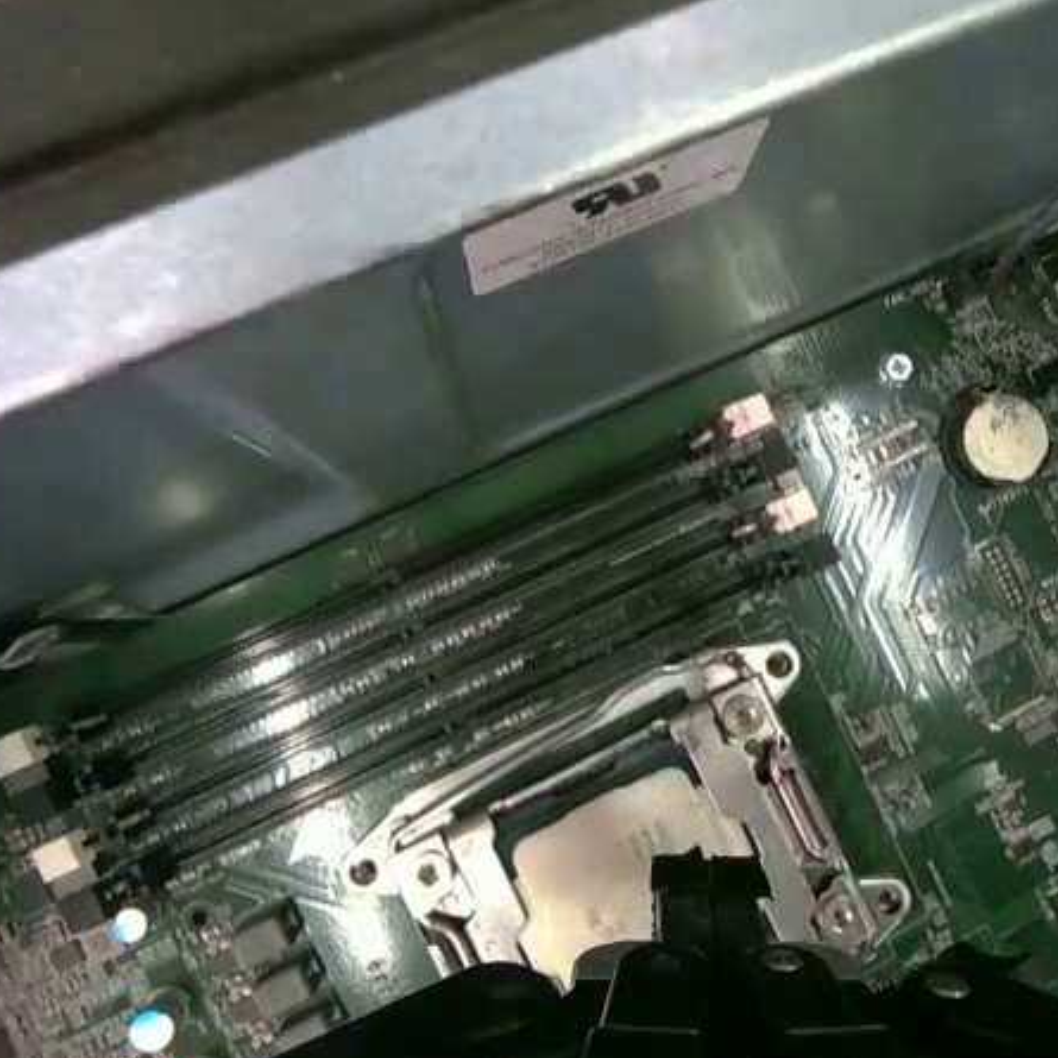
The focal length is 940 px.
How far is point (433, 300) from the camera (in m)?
0.093
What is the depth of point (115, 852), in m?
0.173
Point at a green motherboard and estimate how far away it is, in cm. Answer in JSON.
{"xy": [136, 826], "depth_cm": 17.8}
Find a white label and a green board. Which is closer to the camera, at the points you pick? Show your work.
White label: at (664, 189), depth ≈ 9.1 cm
Green board: at (975, 612), depth ≈ 21.1 cm
Comparison: 9.1 < 21.1
Answer: white label
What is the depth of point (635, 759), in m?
0.194
